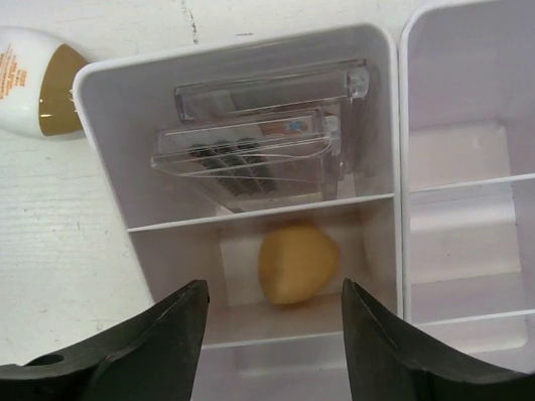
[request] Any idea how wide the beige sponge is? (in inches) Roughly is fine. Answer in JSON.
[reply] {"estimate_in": 2}
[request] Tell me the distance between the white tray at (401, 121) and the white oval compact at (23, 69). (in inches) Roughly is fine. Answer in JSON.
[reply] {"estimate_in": 9}
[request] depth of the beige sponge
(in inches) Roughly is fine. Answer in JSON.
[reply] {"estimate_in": 9}
